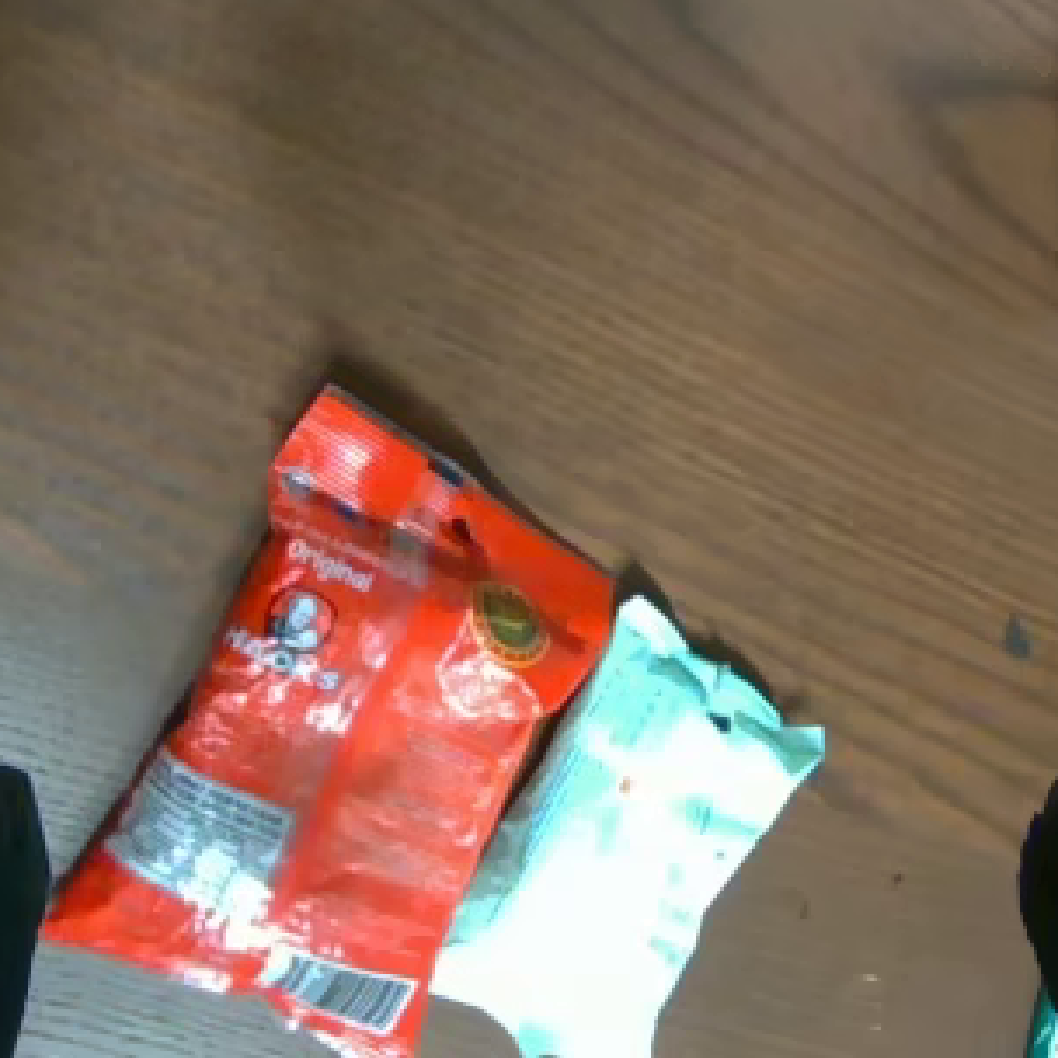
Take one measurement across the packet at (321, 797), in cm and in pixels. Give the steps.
Physical span ≈ 15.2 cm
Endpoints: (225, 990), (478, 486)
Apparent span = sqrt((478 - 225)^2 + (990 - 486)^2) = 564 px
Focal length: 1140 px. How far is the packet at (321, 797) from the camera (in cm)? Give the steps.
Distance from the camera = focal length * physical span / apparent span = 1140 * 15.2 / 564 = 30.7 cm
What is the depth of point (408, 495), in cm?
32.1
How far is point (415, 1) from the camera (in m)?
0.346
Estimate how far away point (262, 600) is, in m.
0.299
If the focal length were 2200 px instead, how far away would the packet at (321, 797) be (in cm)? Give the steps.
Distance from the camera = focal length * physical span / apparent span = 2200 * 15.2 / 564 = 59.3 cm
